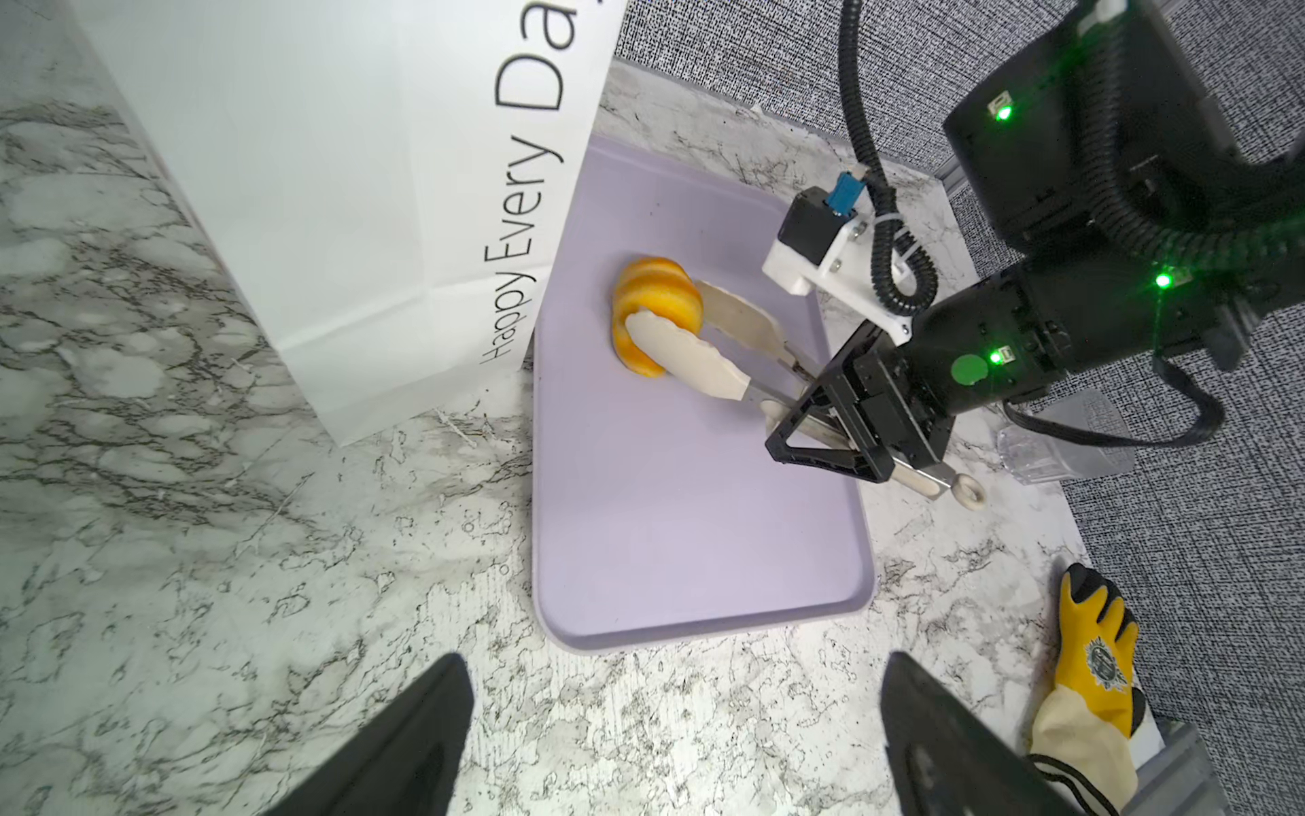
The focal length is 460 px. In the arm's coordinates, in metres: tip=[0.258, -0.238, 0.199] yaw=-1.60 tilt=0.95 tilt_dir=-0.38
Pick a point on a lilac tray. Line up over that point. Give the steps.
Lilac tray: pixel (690, 539)
Where the gripper would land: (516, 647)
Gap right in the picture ~ 0.108 m
Gap up in the picture ~ 0.061 m
Picture right, in the arm's axes = (cos(yaw), sin(yaw)) = (cos(-1.60), sin(-1.60)) = (-0.029, -1.000)
Picture up, in the arm's axes = (-sin(yaw), cos(yaw)) = (1.000, -0.029)
Move = gap right * picture right + gap up * picture up = 0.108 * (-0.029, -1.000) + 0.061 * (1.000, -0.029) = (0.058, -0.110) m
New position = tip + move = (0.258, -0.238) + (0.058, -0.110) = (0.316, -0.348) m
Length of the move = sqrt(0.058**2 + (-0.110)**2) = 0.124 m
Lined up already (within 0.02 m)? 0.124 >= 0.02, so no
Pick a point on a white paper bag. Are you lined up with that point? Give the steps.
White paper bag: pixel (364, 137)
Where the gripper would land: (516, 647)
Gap right in the picture ~ -0.082 m
Gap up in the picture ~ 0.120 m
Picture right, in the arm's axes = (cos(yaw), sin(yaw)) = (cos(-1.60), sin(-1.60)) = (-0.029, -1.000)
Picture up, in the arm's axes = (-sin(yaw), cos(yaw)) = (1.000, -0.029)
Move = gap right * picture right + gap up * picture up = -0.082 * (-0.029, -1.000) + 0.120 * (1.000, -0.029) = (0.122, 0.079) m
New position = tip + move = (0.258, -0.238) + (0.122, 0.079) = (0.380, -0.159) m
Length of the move = sqrt(0.122**2 + 0.079**2) = 0.145 m
Lined up (within 0.02 m)? 0.145 >= 0.02, so no
